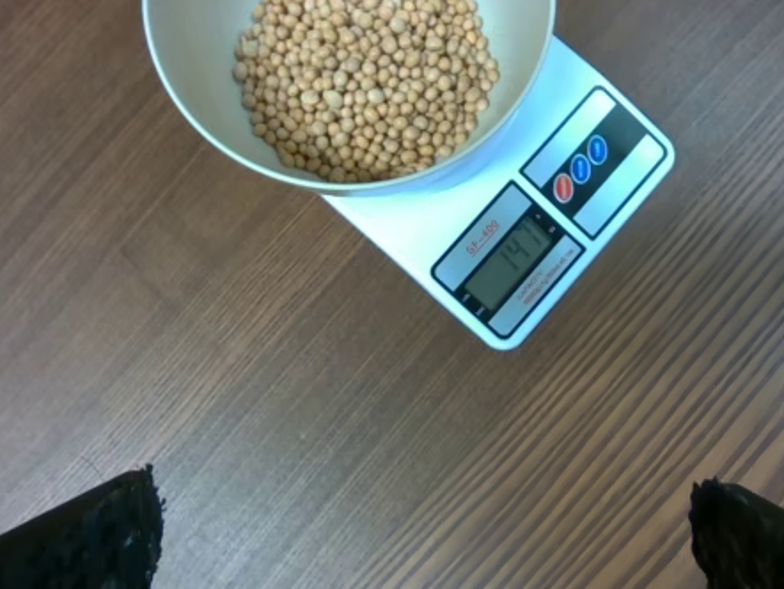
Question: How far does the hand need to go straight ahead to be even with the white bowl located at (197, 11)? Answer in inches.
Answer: About 8 inches.

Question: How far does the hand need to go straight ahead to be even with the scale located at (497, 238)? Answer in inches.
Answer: About 9 inches.

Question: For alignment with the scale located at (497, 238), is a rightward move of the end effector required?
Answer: Yes.

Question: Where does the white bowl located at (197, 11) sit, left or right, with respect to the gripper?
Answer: Left.

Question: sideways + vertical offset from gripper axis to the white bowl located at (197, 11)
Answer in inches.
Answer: Left: 4 inches, then up: 3 inches.

